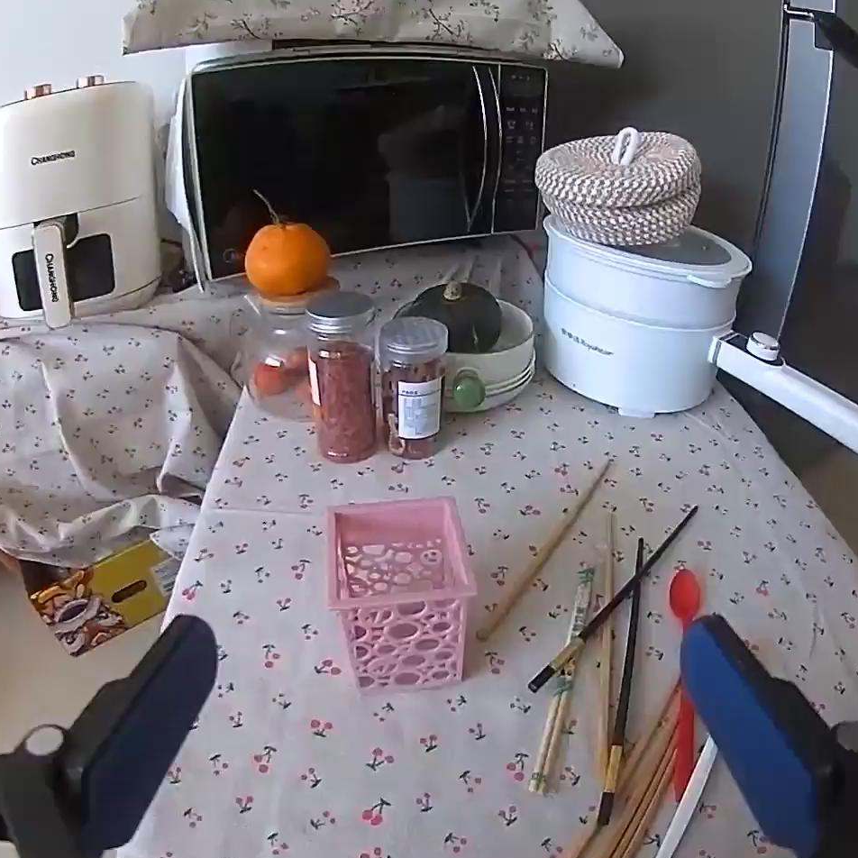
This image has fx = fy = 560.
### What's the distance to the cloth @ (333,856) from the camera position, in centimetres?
24.0 cm.

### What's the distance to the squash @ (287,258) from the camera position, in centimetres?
46.9 cm.

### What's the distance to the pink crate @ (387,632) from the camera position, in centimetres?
28.8 cm.

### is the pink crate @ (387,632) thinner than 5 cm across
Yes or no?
No.

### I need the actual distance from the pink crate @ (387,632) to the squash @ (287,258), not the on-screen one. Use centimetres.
35.1 cm.

